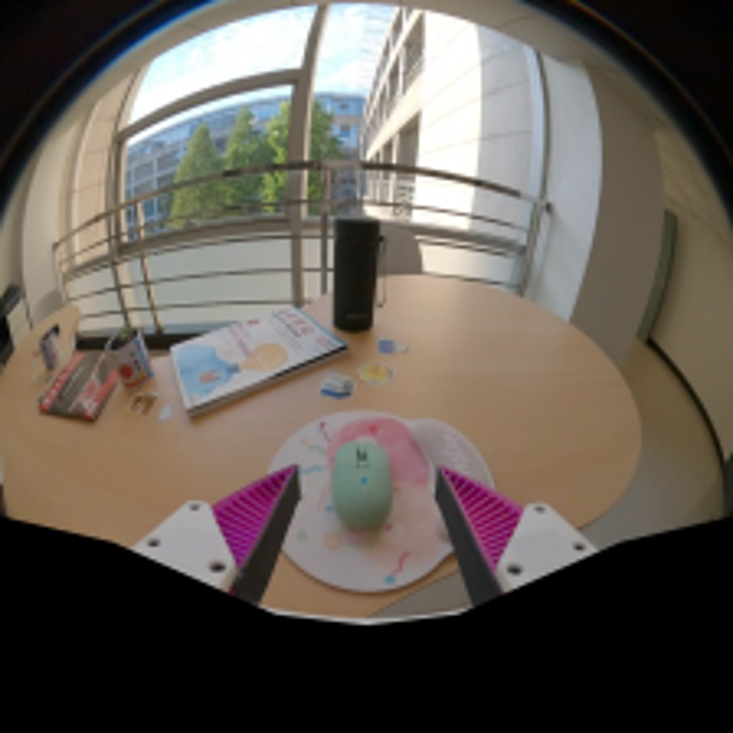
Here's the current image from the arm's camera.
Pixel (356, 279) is 10.6 cm above the tabletop.
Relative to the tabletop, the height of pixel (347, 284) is 9.4 cm.
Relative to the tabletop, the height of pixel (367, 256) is 14.8 cm.
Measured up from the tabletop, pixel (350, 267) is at 12.6 cm.
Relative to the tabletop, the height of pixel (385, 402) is 0.0 cm.
